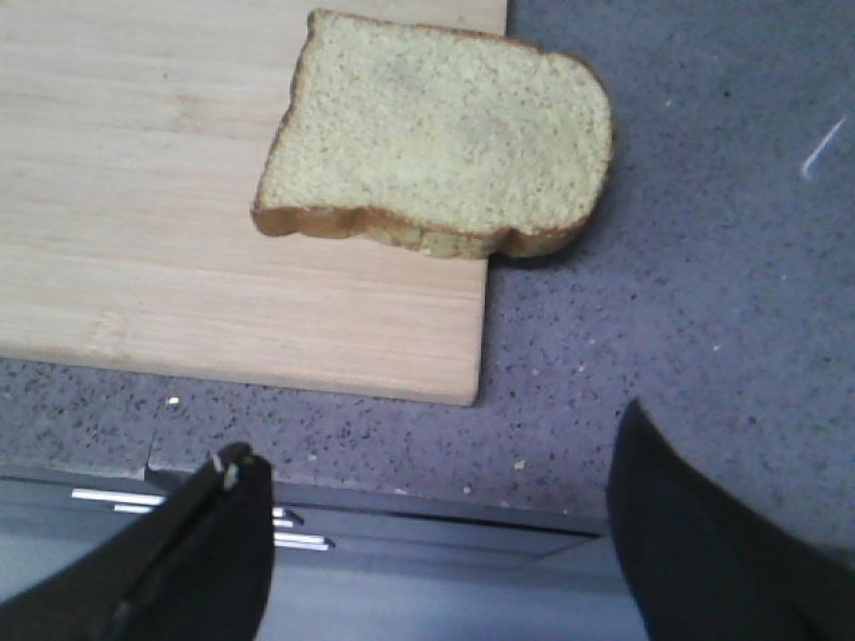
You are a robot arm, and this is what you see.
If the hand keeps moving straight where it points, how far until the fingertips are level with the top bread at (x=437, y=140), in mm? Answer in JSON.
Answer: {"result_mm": 188}
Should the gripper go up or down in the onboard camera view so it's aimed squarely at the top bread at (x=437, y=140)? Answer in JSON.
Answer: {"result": "up"}
